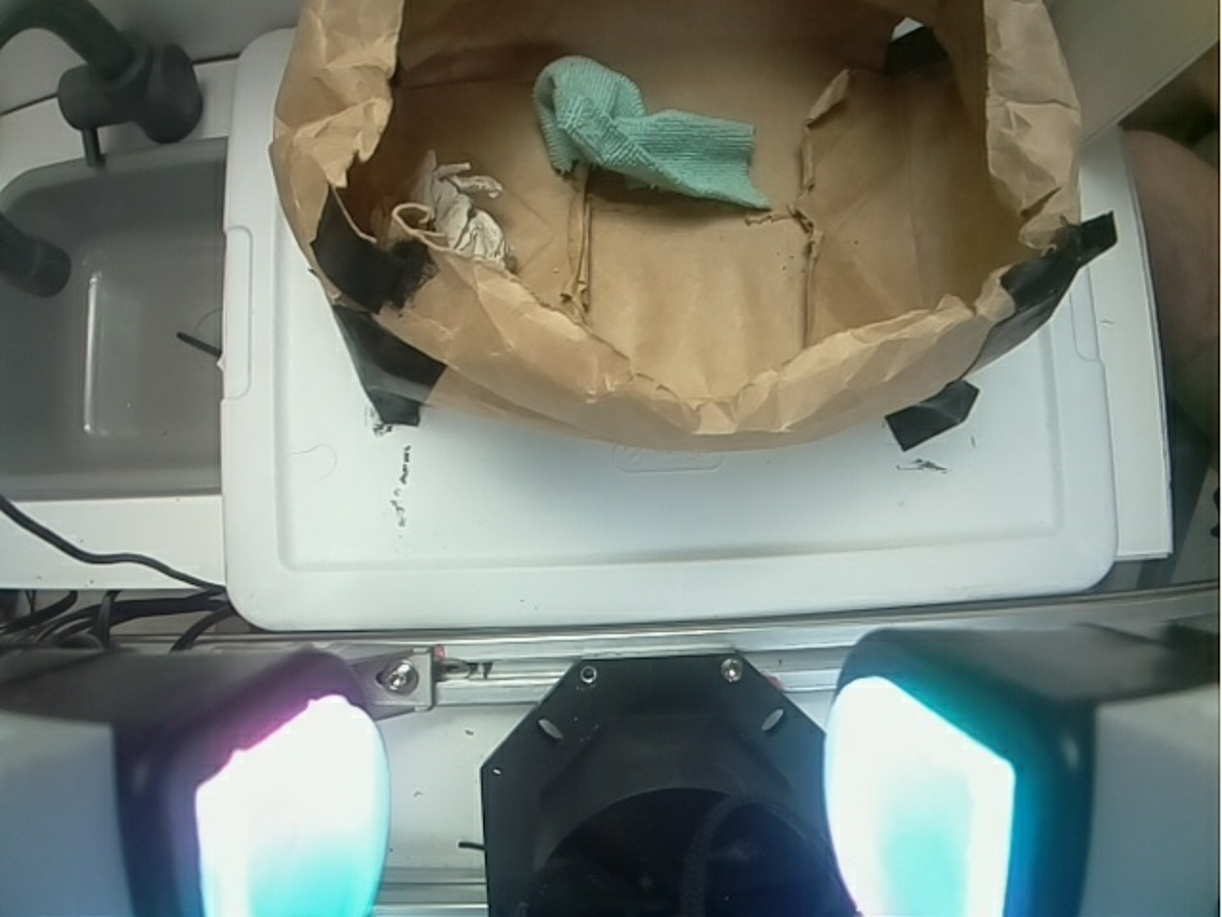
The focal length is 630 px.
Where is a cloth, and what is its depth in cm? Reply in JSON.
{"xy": [596, 123], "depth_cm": 24.6}
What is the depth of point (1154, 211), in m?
0.284
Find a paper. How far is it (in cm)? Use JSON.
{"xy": [655, 319], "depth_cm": 28.6}
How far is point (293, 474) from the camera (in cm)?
28.9
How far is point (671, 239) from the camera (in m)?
0.289
